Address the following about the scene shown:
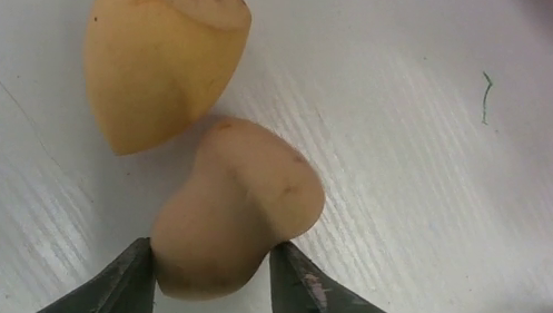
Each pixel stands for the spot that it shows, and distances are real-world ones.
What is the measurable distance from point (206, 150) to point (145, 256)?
1.27 inches

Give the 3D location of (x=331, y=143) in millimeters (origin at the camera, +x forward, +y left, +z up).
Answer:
(160, -17, 4)

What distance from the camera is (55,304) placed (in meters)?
0.09

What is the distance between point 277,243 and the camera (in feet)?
0.43

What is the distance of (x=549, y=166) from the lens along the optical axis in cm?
18.0

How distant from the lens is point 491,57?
6.73 inches

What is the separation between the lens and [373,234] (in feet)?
0.55

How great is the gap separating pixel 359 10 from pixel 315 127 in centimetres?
3.9

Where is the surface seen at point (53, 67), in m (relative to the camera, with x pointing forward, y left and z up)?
(0.137, 0.066, 0.026)

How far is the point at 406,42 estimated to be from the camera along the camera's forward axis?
0.535 feet

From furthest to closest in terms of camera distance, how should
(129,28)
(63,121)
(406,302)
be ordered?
1. (406,302)
2. (63,121)
3. (129,28)

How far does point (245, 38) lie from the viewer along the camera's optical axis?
124mm

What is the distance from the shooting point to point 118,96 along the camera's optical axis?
4.52 inches

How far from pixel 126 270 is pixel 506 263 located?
0.14m

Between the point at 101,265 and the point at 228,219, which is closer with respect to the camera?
the point at 228,219

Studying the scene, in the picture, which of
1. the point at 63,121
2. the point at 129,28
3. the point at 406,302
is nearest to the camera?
the point at 129,28

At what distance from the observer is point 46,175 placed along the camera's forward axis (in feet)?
0.46

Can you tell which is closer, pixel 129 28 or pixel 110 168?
pixel 129 28

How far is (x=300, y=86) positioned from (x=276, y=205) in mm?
47

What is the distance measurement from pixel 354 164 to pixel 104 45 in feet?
0.29

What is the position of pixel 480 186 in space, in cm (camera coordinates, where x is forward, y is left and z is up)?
(17.5, -6.9, -1.1)

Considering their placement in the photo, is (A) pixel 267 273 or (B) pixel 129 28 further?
(A) pixel 267 273

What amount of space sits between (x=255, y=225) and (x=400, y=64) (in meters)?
0.08
